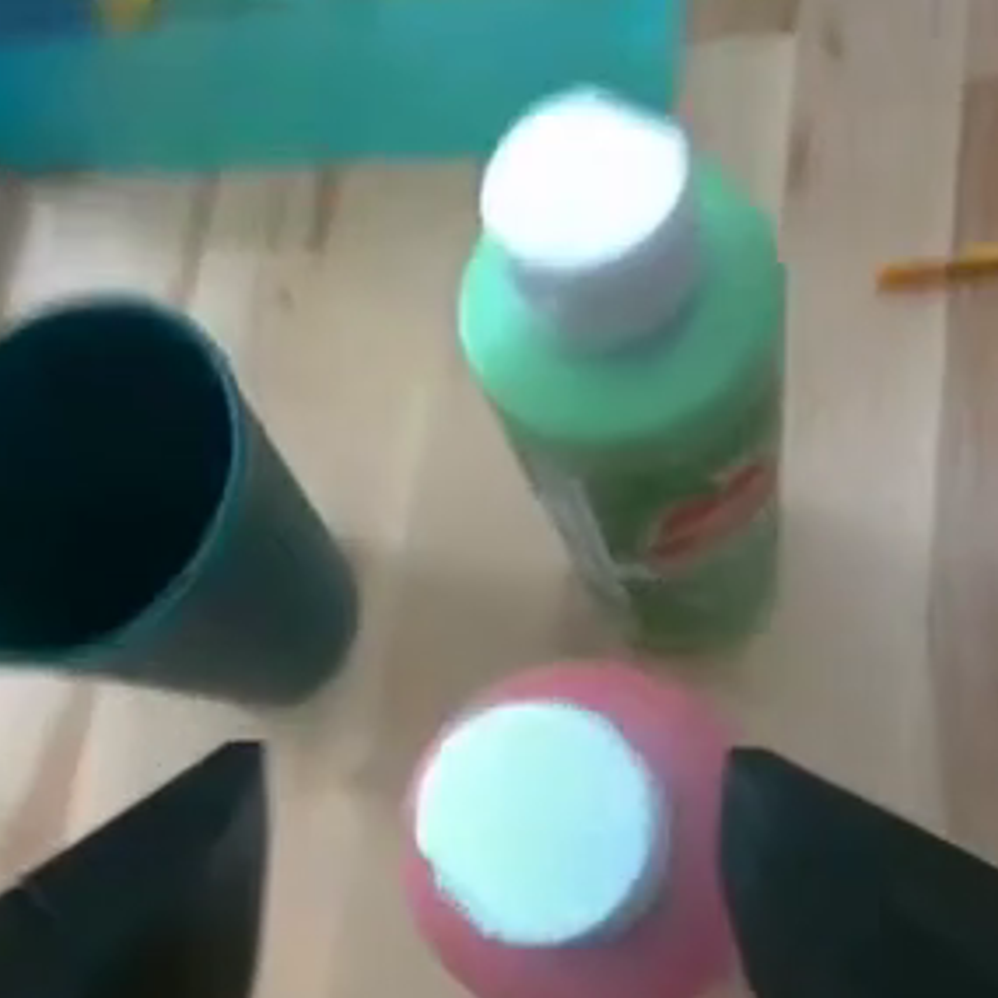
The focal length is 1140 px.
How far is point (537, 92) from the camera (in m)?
0.315
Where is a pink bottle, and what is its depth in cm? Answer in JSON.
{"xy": [562, 852], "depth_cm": 12.5}
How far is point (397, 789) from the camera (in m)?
0.304
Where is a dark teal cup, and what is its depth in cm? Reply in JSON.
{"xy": [124, 555], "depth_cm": 30.0}
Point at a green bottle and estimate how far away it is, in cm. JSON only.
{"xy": [621, 278], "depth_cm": 14.8}
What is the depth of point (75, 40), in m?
0.324
